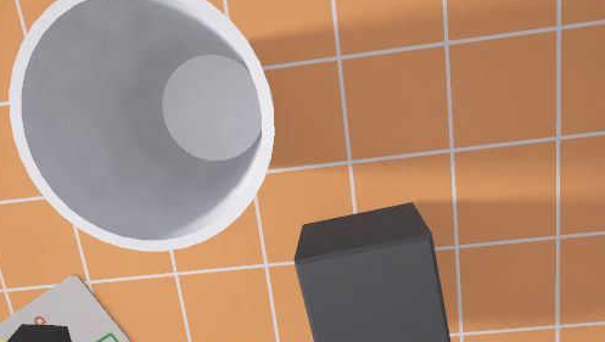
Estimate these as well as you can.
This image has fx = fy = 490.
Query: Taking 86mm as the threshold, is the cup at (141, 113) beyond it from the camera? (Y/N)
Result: Y
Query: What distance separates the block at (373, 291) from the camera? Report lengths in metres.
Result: 0.156m
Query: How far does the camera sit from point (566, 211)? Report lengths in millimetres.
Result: 192mm
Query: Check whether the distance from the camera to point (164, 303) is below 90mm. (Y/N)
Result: N
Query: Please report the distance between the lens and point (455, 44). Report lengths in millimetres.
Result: 184mm
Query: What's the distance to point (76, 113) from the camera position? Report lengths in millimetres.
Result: 142mm
